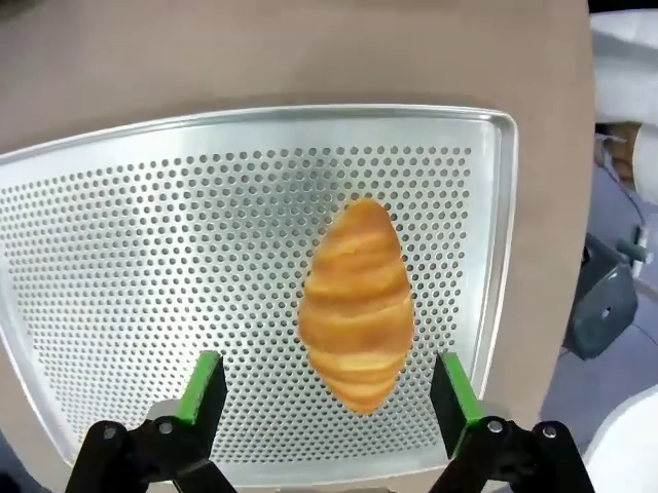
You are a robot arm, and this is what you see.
Query: Measure the width of the croissant located at x=355, y=302 from the image. Measure in cm. Reply in plain English.
Result: Edge to edge, the croissant located at x=355, y=302 spans 6.6 cm.
Query: So how far is the perforated tray located at x=135, y=258 from the croissant located at x=355, y=302? Measure in cm. Reply in plain English.
Result: Taking depth into account, the perforated tray located at x=135, y=258 and the croissant located at x=355, y=302 are 14.8 cm apart.
